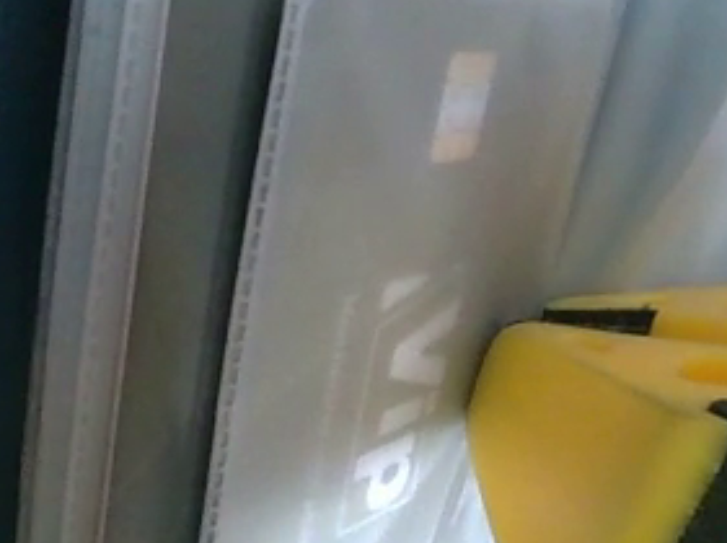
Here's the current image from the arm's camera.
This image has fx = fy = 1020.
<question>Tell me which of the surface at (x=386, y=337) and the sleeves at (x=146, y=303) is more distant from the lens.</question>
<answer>the surface at (x=386, y=337)</answer>
